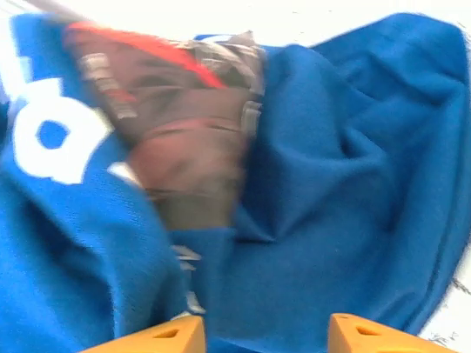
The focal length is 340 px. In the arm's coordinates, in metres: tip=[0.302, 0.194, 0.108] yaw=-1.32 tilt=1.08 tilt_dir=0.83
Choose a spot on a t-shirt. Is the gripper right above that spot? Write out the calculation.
T-shirt: at (351, 174)
Spot straight below the gripper: (416, 335)
Gap right in the image ≈ 0.001 m
Gap up in the image ≈ 0.067 m
Image right, in the arm's axes = (cos(yaw), sin(yaw)) = (cos(-1.32), sin(-1.32)) = (0.248, -0.969)
Image up, in the arm's axes = (-sin(yaw), cos(yaw)) = (0.969, 0.248)
Move = gap right × image right + gap up × image up = 0.001 × (0.248, -0.969) + 0.067 × (0.969, 0.248) = (0.065, 0.016) m
Goal = tip + move = (0.302, 0.194) + (0.065, 0.016) = (0.367, 0.210) m
Distance to move = √(0.065² + 0.016²) = 0.067 m
Lined up (within 0.02 m)? 0.067 ≥ 0.02, so no
